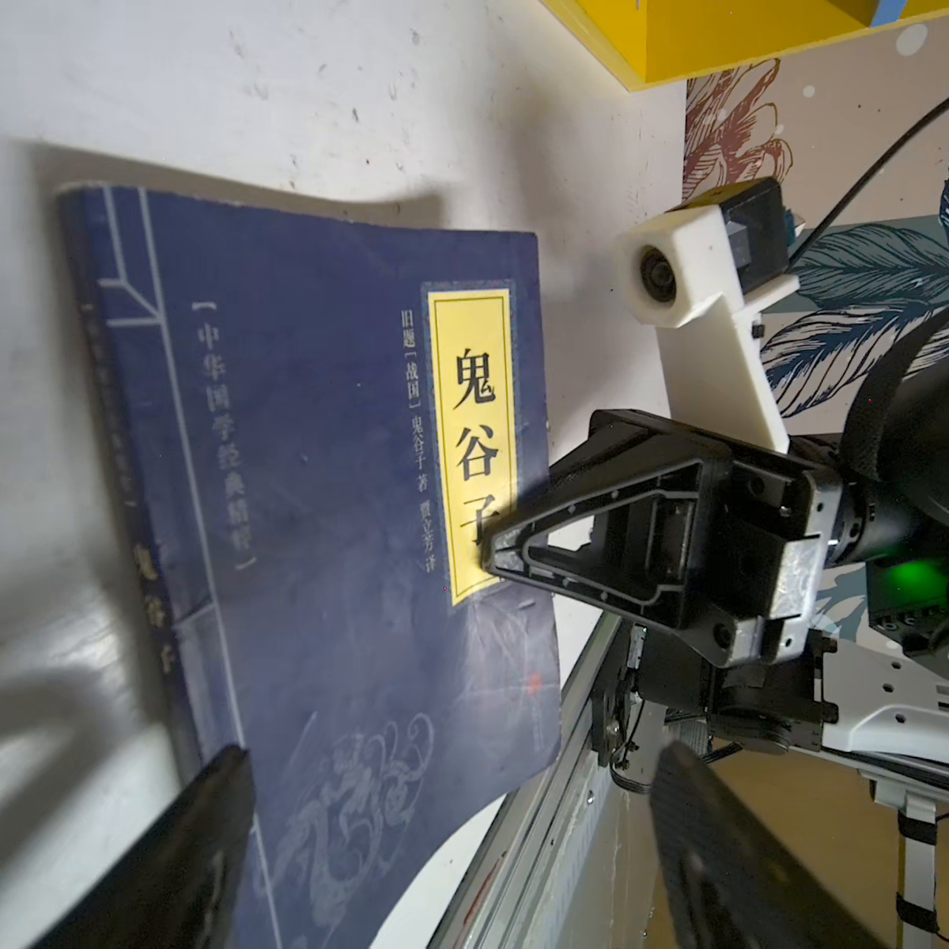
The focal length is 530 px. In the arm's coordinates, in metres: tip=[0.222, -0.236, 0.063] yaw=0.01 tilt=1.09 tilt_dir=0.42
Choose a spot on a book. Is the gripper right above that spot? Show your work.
Book: at (337, 492)
Spot straight below the gripper: (265, 703)
Error right in the image ≈ 0.019 m
Error up in the image ≈ 0.041 m
Image right, in the arm's axes = (cos(yaw), sin(yaw)) = (cos(0.01), sin(0.01)) = (1.000, 0.010)
Image up, in the arm's axes = (-sin(yaw), cos(yaw)) = (-0.010, 1.000)
Move = error right * image right + error up * image up = 0.019 * (1.000, 0.010) + 0.041 * (-0.010, 1.000) = (0.019, 0.041) m
New position = tip + move = (0.222, -0.236) + (0.019, 0.041) = (0.241, -0.195) m
Length of the move = sqrt(0.019^2 + 0.041^2) = 0.045 m
Lined up (within 0.02 m)? 0.045 >= 0.02, so no
